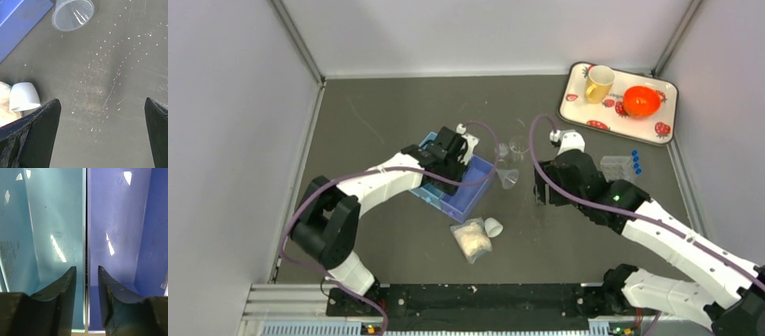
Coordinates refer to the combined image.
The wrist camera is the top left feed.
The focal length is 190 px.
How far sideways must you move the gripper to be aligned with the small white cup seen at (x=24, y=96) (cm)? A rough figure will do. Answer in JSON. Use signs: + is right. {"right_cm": -12}
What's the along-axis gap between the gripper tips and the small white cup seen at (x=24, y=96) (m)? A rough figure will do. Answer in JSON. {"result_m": 0.08}
